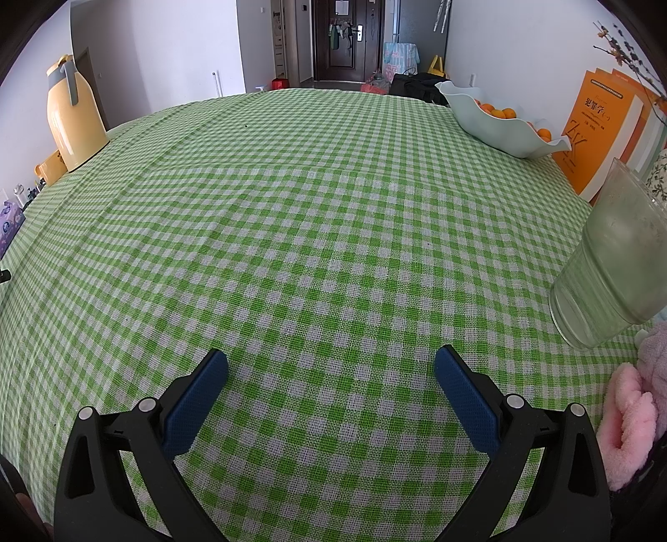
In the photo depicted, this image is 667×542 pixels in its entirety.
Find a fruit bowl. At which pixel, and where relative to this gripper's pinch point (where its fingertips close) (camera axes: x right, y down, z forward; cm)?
(500, 121), offset (19.2, -21.6, 7.7)

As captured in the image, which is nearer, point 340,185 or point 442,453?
point 442,453

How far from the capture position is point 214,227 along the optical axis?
17.4cm

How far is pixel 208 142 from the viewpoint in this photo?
0.888 ft

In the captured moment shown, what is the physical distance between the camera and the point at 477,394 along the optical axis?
71 mm

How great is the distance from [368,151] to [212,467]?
280mm

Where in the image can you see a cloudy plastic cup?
(613, 267)

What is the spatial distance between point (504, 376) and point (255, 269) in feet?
0.515

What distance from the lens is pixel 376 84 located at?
70.45 inches

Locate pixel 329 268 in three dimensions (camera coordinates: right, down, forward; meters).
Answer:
(-0.002, -0.006, 0.151)

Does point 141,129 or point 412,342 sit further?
point 141,129

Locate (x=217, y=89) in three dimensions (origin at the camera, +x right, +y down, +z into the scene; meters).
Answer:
(-1.109, -1.820, 1.797)

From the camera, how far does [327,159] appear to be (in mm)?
228

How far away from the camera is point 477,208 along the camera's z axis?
18.8 cm

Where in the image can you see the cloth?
[313, 233]

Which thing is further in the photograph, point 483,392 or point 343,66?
point 343,66

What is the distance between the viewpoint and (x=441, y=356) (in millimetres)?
104

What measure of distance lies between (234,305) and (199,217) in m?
0.094

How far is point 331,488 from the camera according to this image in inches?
3.24

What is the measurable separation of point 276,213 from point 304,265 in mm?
55
